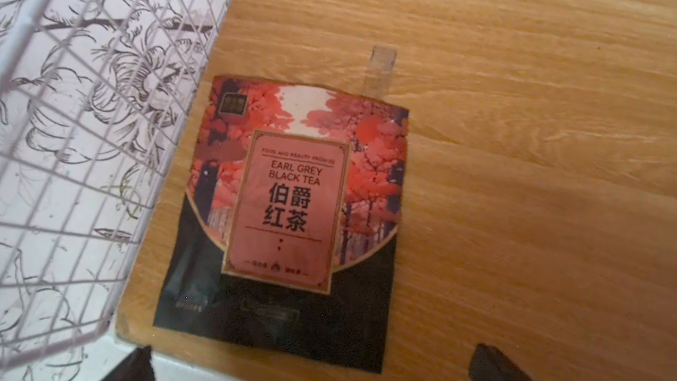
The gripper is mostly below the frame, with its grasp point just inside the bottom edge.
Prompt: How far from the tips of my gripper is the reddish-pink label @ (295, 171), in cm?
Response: about 6.1cm

